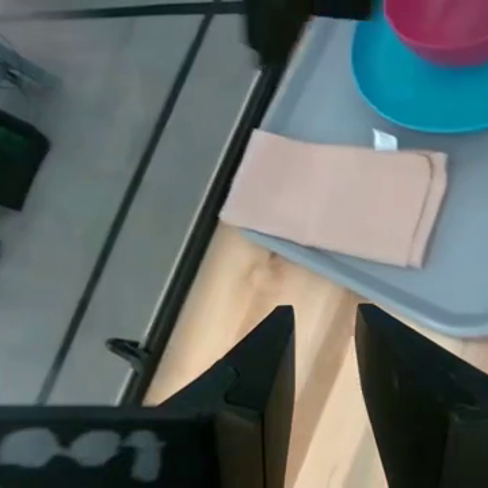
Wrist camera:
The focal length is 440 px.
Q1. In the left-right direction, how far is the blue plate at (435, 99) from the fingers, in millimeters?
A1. 139 millimeters to the right to line up with the blue plate at (435, 99).

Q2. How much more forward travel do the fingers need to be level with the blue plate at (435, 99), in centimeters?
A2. 38.0 centimeters or so.

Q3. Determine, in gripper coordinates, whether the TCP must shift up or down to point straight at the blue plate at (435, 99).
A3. For pointing at the blue plate at (435, 99), the required vertical shift in the gripper's own frame is up.

